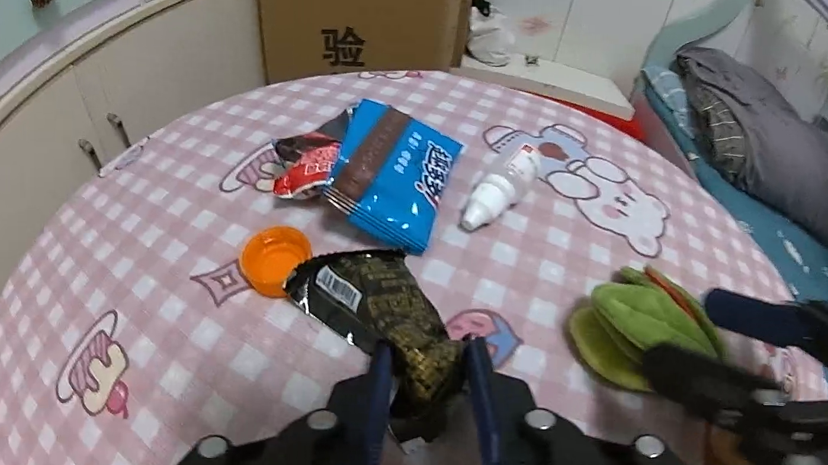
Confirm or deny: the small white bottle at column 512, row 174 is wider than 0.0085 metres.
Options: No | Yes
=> Yes
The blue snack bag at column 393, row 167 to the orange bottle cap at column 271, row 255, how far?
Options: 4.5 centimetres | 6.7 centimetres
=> 6.7 centimetres
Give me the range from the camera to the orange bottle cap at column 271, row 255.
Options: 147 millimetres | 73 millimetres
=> 147 millimetres
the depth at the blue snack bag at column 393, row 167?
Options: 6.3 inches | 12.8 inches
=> 6.3 inches
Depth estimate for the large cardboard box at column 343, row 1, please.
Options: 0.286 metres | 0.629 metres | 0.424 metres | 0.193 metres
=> 0.629 metres
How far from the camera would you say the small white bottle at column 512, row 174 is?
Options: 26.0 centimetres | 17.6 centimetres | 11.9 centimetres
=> 17.6 centimetres
